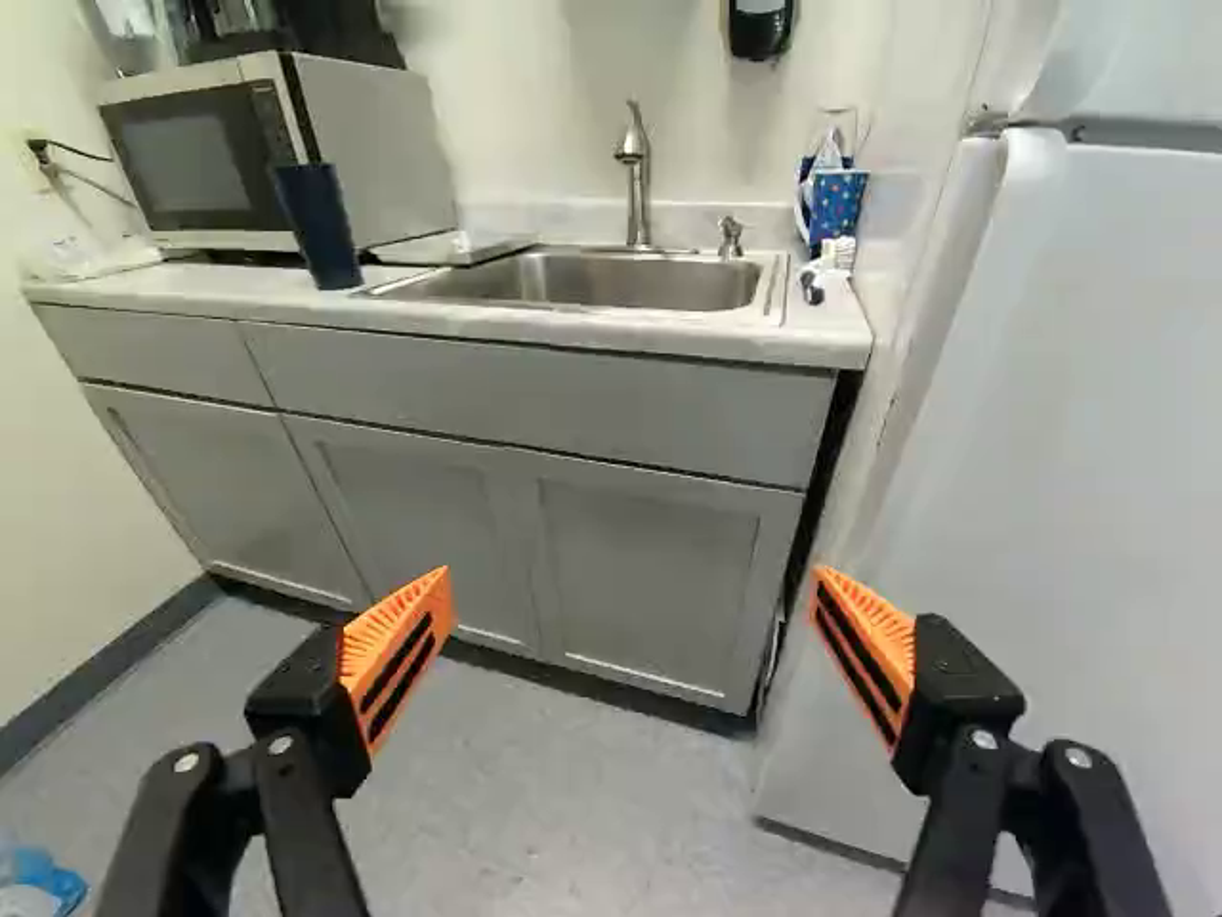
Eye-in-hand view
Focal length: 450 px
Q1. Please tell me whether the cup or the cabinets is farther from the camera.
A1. The cabinets

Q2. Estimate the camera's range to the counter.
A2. About 75.2 cm

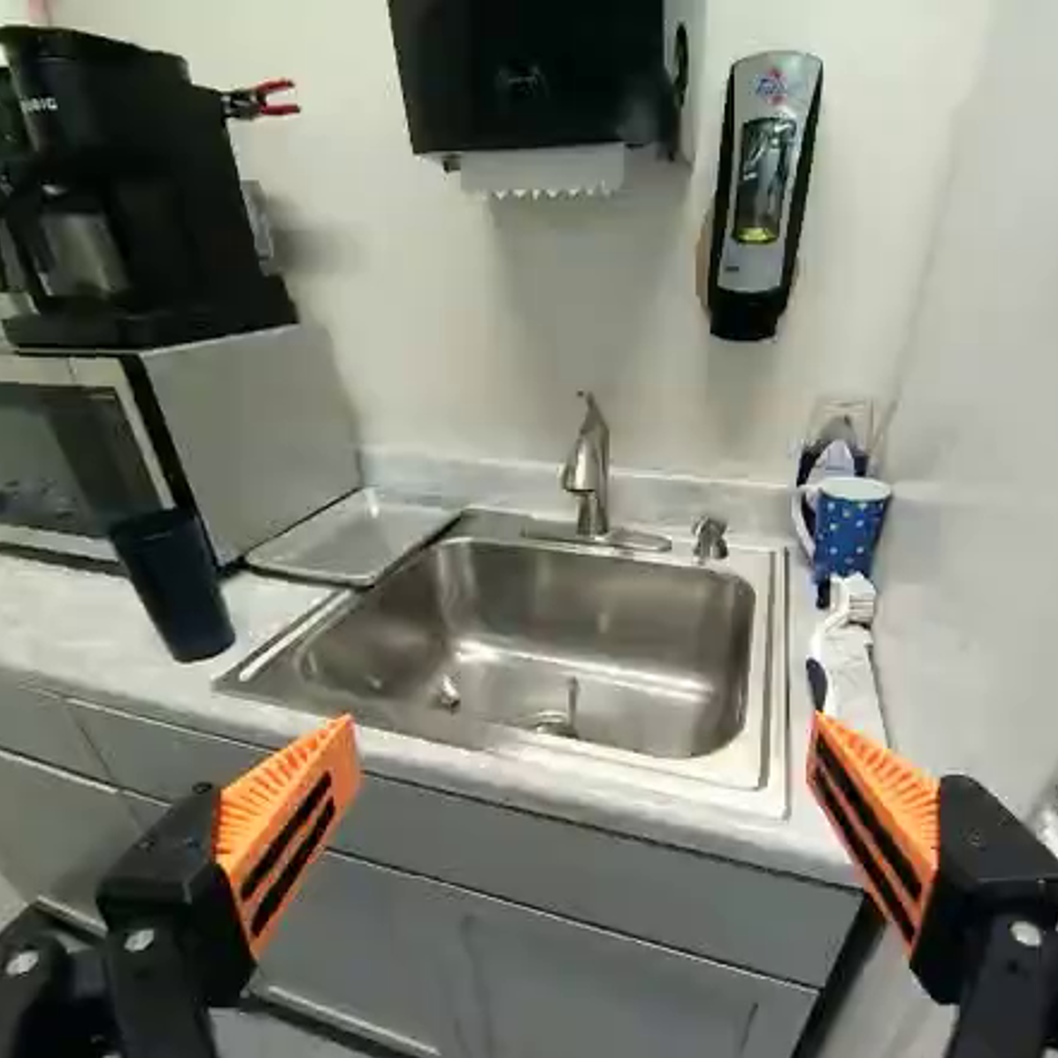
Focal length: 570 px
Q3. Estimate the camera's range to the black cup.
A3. About 60.7 cm

